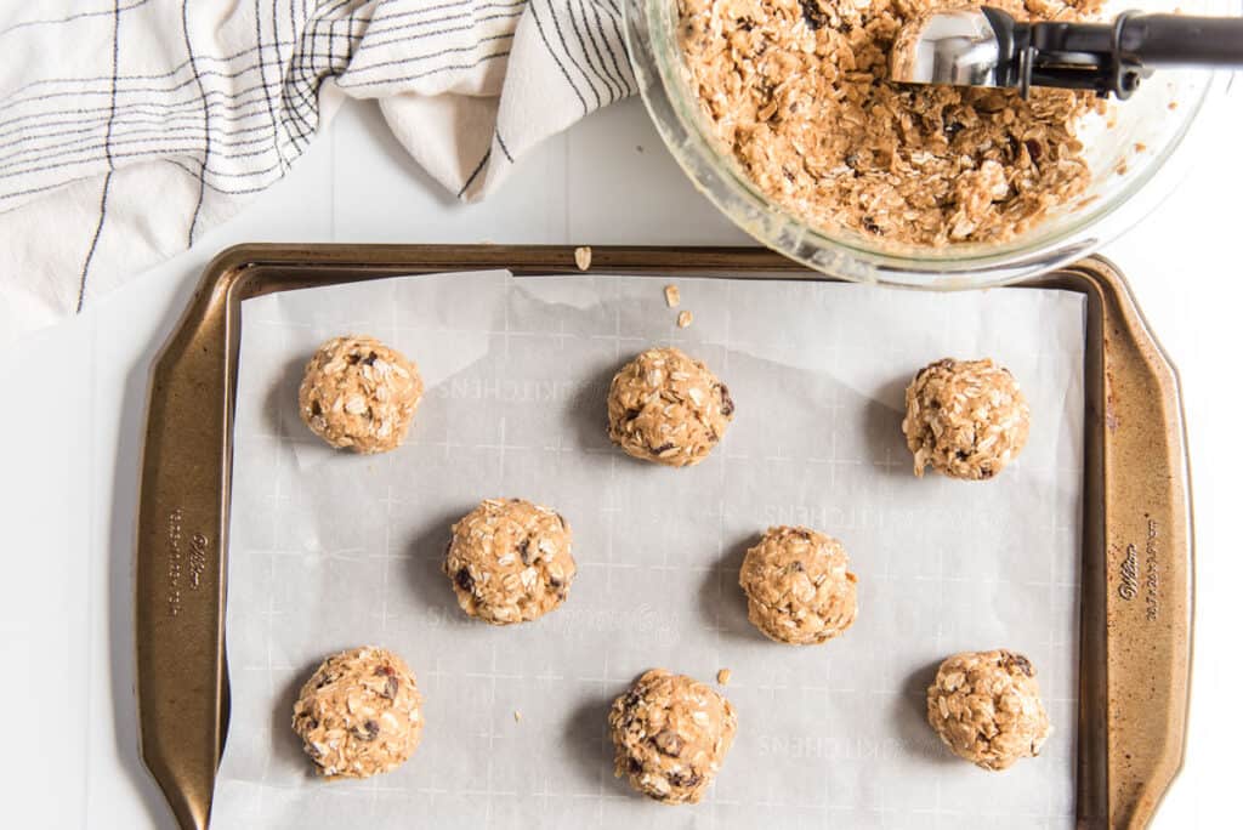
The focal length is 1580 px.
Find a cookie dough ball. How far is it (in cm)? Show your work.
Position in the image: (671, 735)
Endpoints: (669, 672), (673, 802)
Size in pixels = sqrt((673 - 669)**2 + (802 - 672)**2) = 130 px
Physical size ~ 5.0 cm
Distance from the camera = focal length * physical size / size in pixels = 1580 * 5.0 / 130 = 60.8 cm
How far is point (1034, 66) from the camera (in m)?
0.537
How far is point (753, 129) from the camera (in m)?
0.564
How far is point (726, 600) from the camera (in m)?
0.630
